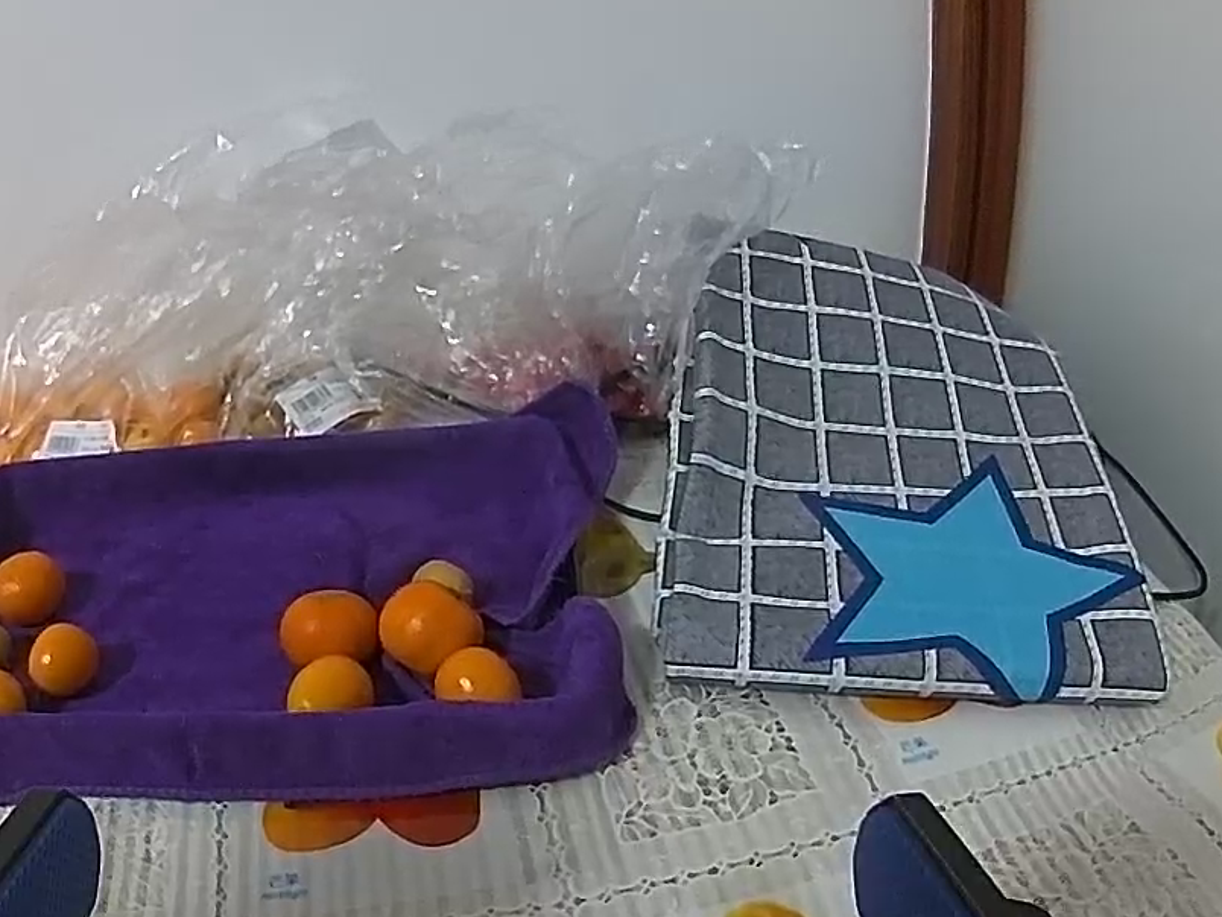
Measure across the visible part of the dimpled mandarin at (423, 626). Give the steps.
Real size ≈ 3.8 cm
Endpoints: (385, 651), (464, 601)
Size in the image = √((464 - 385)² + (651 - 601)²) = 93 px
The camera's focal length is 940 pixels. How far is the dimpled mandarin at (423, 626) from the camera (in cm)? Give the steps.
Distance = focal length × real size / size in the image = 940 × 3.8 / 93 = 38.4 cm
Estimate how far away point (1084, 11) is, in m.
0.454
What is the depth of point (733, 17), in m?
0.569
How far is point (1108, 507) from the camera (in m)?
0.394
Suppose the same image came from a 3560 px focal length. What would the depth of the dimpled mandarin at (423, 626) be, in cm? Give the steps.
Distance = focal length × real size / size in the image = 3560 × 3.8 / 93 = 145.5 cm
